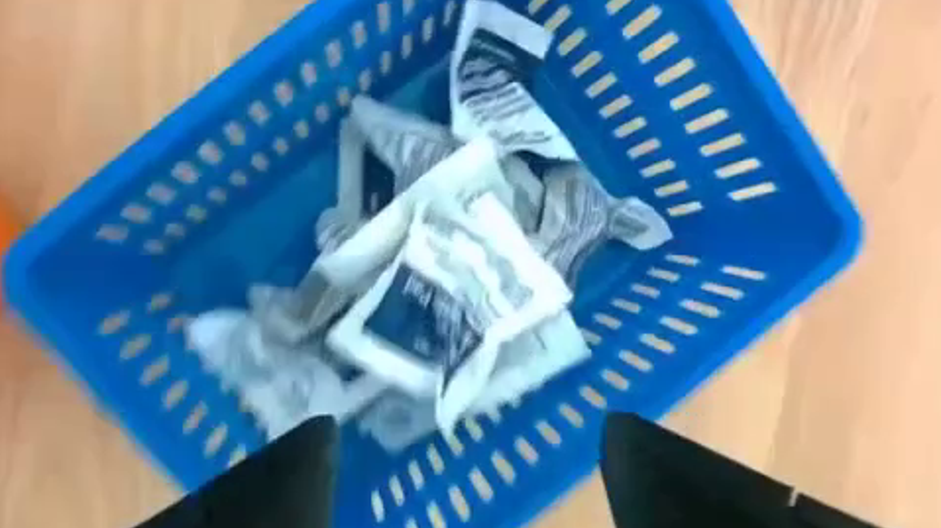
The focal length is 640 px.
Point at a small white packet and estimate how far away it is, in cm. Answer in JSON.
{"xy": [501, 40], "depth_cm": 16.3}
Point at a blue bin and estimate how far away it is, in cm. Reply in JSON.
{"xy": [181, 226], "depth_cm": 16.1}
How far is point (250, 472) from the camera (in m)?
0.08
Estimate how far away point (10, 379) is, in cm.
18.0
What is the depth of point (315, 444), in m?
0.09
